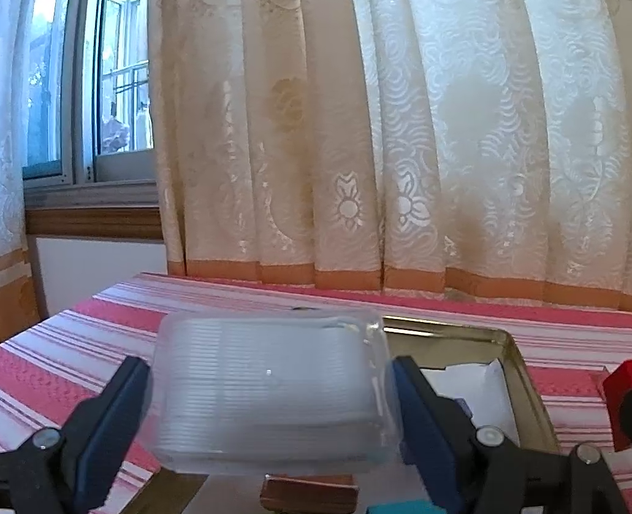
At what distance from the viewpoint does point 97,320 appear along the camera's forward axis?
400 mm

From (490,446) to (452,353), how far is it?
0.251 metres

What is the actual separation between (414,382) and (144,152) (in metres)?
0.771

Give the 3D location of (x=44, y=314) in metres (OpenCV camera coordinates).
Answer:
(-0.683, 0.146, 0.760)

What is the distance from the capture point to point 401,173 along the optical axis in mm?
458

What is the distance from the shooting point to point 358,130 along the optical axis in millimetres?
459

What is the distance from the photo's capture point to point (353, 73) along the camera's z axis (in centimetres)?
43.8

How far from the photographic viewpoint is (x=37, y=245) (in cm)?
70.6

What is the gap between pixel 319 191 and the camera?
0.497 meters

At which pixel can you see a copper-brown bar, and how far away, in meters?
(308, 495), 0.138 meters

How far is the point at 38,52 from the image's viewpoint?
64.5cm

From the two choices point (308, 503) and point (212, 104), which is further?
point (212, 104)

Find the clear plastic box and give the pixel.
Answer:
(271,395)

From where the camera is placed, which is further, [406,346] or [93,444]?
[406,346]

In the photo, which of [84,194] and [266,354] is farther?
[84,194]

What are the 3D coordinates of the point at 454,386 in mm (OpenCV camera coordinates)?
(122, 109, 293)

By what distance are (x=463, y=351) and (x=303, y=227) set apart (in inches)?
11.58

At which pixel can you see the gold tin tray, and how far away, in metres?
[521, 384], 0.231 metres

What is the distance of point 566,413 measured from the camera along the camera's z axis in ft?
0.817

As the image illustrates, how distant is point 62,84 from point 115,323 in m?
0.645
